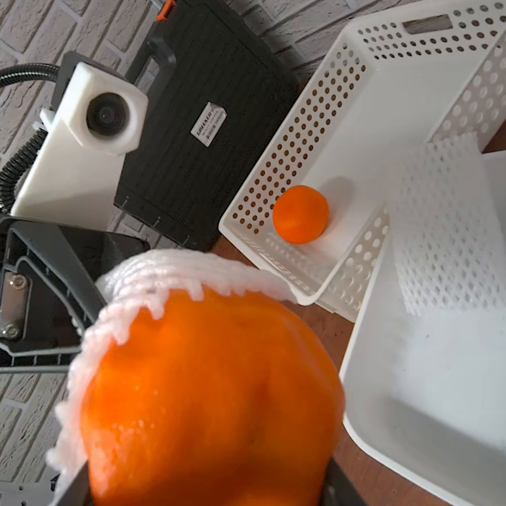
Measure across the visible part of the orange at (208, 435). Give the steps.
True size ≈ 5.9 cm
Endpoints: (65, 399), (327, 465)
Size in the image = √((327 - 65)² + (465 - 399)²) = 270 px
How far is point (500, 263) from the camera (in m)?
0.295
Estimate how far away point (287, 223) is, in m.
0.495
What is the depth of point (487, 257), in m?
0.297
